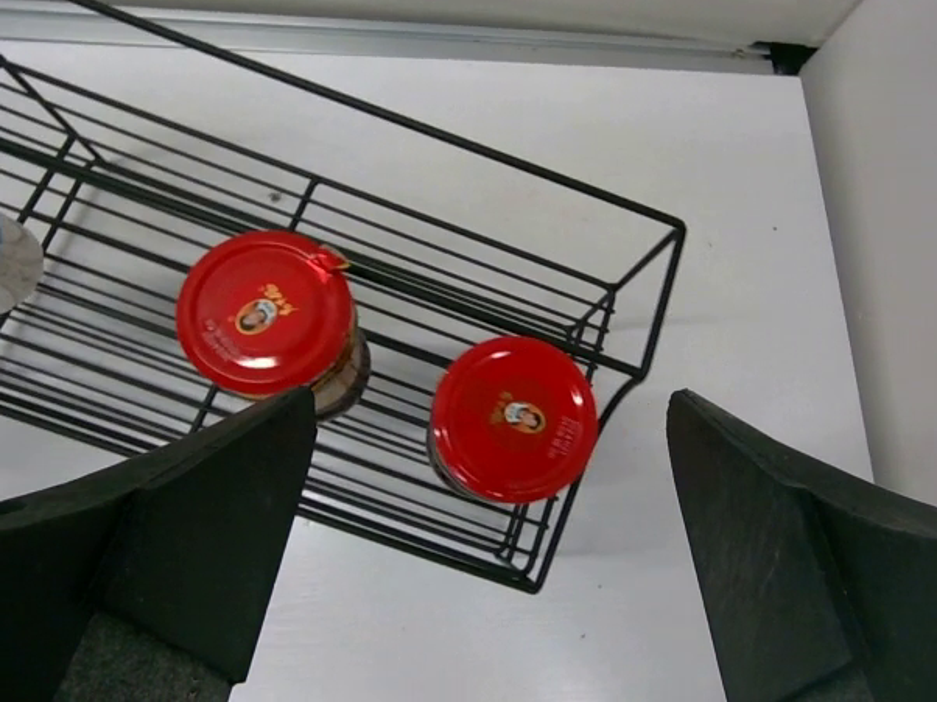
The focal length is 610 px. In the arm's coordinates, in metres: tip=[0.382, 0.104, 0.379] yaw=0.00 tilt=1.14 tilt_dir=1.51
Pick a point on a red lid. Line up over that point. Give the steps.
Red lid: pixel (514, 407)
Going straight down, the gripper lands at: (468, 434)
Gap right in the picture ≈ 0.017 m
Gap up in the picture ≈ 0.011 m
Picture right, in the arm's axes = (cos(yaw), sin(yaw)) = (cos(0.00), sin(0.00)) = (1.000, 0.000)
Picture up, in the arm's axes = (-sin(yaw), cos(yaw)) = (0.000, 1.000)
Move = gap right * picture right + gap up * picture up = 0.017 * (1.000, 0.000) + 0.011 * (0.000, 1.000) = (0.017, 0.011) m
Goal = tip + move = (0.382, 0.104) + (0.017, 0.011) = (0.399, 0.115) m
Distance to move = sqrt(0.017^2 + 0.011^2) = 0.02025 m
Lined up already (within 0.02 m)? 0.02025 >= 0.02, so no
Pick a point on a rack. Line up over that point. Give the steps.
Rack: pixel (126, 192)
Going straight down, the gripper lands at: (468, 434)
Gap right in the picture ≈ -0.157 m
Gap up in the picture ≈ 0.109 m
Picture right, in the arm's axes = (cos(yaw), sin(yaw)) = (cos(0.00), sin(0.00)) = (1.000, 0.000)
Picture up, in the arm's axes = (-sin(yaw), cos(yaw)) = (0.000, 1.000)
Move = gap right * picture right + gap up * picture up = -0.157 * (1.000, 0.000) + 0.109 * (0.000, 1.000) = (-0.157, 0.109) m
Goal = tip + move = (0.382, 0.104) + (-0.157, 0.109) = (0.225, 0.213) m
Distance to move = sqrt((-0.157)^2 + 0.109^2) = 0.191 m
Lined up already (within 0.02 m)? 0.191 >= 0.02, so no
